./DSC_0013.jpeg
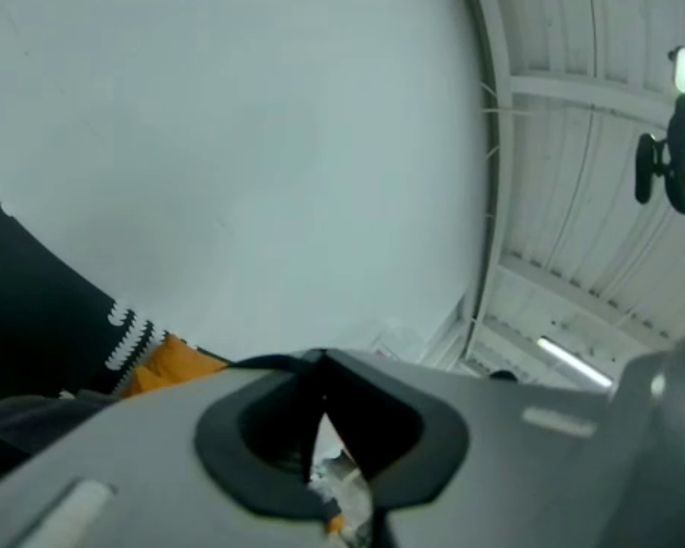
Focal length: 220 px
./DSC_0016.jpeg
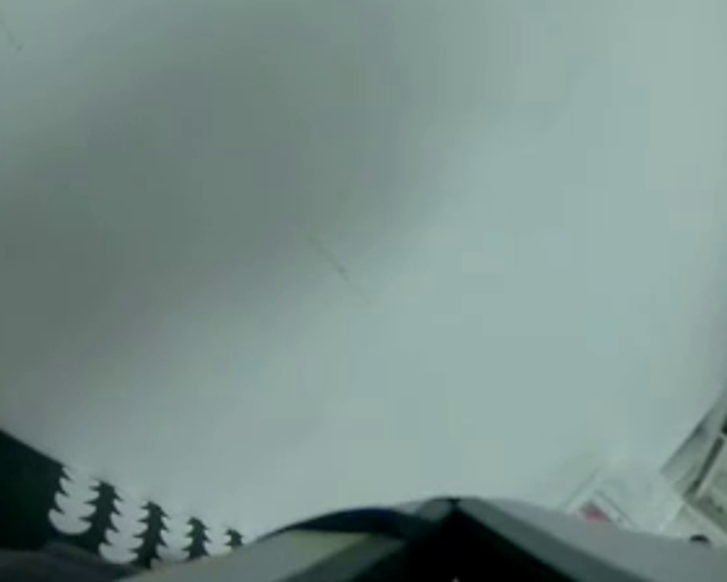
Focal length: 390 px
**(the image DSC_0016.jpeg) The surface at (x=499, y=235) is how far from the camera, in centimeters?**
56

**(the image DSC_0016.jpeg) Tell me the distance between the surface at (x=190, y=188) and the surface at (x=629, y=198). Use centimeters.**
75

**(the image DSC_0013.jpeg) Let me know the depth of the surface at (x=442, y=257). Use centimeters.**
187

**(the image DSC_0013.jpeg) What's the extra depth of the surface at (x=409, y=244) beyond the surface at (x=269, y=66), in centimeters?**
96

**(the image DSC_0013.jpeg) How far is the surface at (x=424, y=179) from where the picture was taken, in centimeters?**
126

